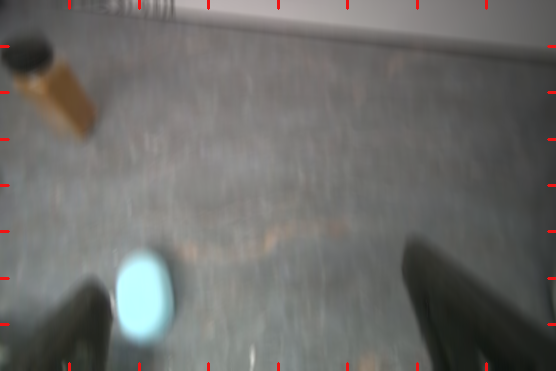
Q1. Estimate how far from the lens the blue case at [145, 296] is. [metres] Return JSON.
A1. {"value_m": 0.245}

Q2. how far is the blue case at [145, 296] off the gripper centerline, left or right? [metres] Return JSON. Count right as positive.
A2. {"right_m": -0.091}

